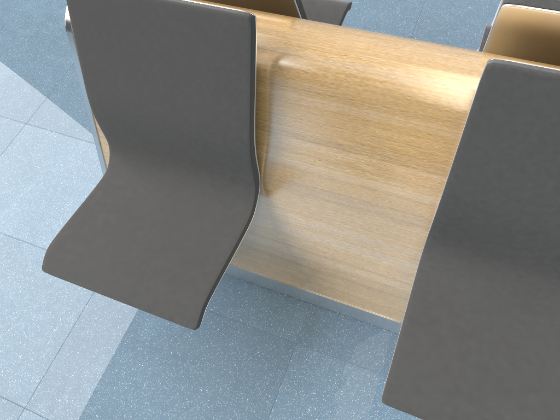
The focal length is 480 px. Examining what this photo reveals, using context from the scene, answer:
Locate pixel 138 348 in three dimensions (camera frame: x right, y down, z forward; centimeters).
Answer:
(-47, 46, 160)

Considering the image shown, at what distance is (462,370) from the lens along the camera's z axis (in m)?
1.09

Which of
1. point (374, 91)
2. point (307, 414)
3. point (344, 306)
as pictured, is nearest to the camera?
point (374, 91)

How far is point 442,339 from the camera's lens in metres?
1.13

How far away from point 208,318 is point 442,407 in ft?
2.72

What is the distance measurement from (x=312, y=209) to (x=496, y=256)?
0.49 m

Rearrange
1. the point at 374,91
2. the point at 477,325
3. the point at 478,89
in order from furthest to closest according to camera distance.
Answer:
the point at 477,325, the point at 374,91, the point at 478,89

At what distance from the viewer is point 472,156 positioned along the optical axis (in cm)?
100

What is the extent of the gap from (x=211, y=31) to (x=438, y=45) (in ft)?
1.66

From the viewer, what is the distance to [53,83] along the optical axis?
227 centimetres

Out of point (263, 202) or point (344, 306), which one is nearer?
point (263, 202)

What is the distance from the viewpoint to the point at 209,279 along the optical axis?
1.26 metres

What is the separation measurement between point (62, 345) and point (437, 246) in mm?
1256

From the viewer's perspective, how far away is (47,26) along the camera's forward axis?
8.16 feet

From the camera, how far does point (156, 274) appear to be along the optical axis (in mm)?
1274

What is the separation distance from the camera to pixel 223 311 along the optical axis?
5.37 ft

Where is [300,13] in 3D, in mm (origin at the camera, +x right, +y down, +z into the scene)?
(54, -521, 1286)

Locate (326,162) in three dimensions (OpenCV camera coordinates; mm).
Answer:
(118, -123, 1242)

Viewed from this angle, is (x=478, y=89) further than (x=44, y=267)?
No

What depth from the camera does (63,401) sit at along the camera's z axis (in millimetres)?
1538

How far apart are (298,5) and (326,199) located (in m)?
0.51

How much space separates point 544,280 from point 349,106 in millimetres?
624

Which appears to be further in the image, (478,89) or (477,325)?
(477,325)
